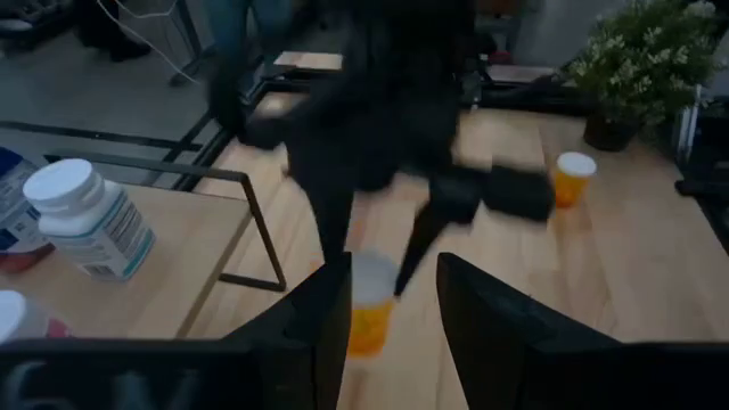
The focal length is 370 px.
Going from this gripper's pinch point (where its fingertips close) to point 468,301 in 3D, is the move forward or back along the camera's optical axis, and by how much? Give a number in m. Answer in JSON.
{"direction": "back", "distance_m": 0.027}

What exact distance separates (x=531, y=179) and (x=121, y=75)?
333.9cm

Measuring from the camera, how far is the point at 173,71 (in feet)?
9.019

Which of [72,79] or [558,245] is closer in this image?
[558,245]

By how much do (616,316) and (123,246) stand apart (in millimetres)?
479

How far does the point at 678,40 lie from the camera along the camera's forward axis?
0.441 m

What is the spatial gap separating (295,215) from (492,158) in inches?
12.76

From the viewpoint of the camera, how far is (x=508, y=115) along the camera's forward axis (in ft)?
2.218

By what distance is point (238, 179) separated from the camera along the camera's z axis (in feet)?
1.004

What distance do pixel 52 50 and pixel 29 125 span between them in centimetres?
122.1

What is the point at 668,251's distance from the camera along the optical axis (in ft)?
1.501

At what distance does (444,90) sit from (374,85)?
0.170ft

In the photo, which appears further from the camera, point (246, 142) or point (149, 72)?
point (149, 72)

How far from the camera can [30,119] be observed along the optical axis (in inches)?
92.59

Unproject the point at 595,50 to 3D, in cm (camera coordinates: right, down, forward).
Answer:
(30.8, -21.3, 49.2)

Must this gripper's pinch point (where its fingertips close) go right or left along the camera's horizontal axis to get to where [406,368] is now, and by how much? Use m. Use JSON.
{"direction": "right", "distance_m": 0.029}

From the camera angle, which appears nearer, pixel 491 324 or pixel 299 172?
pixel 491 324

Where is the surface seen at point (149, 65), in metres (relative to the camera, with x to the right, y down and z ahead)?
(-1.685, -1.108, 2.833)

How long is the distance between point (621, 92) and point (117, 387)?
593 millimetres

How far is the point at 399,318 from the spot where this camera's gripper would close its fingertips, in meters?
0.315

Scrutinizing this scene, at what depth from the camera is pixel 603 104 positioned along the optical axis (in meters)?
0.497

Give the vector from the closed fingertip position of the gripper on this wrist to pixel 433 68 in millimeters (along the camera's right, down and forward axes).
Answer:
(22, -86, 67)

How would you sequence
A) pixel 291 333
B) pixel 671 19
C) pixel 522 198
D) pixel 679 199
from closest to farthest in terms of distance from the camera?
pixel 291 333 → pixel 522 198 → pixel 671 19 → pixel 679 199

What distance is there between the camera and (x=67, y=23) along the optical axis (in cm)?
327.5

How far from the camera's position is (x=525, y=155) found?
0.597m

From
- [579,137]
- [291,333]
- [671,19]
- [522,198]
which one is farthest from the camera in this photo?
[579,137]

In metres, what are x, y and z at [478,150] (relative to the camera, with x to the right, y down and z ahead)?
(0.185, -0.095, 0.608)
